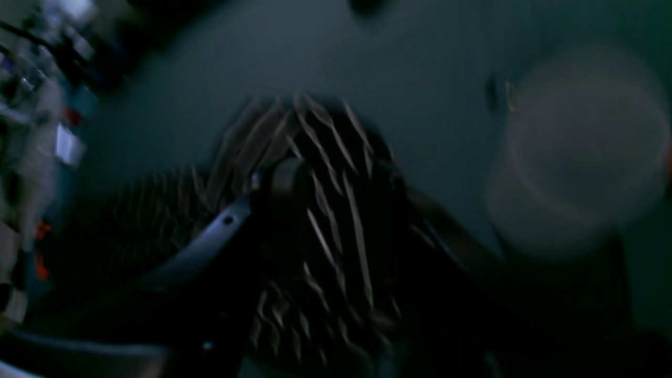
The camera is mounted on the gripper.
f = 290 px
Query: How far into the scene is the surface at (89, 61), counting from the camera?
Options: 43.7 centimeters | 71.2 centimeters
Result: 71.2 centimeters
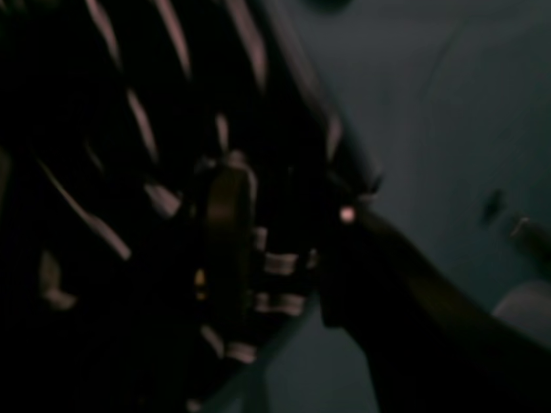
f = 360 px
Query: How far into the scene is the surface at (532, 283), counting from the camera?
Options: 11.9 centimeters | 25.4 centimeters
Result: 25.4 centimeters
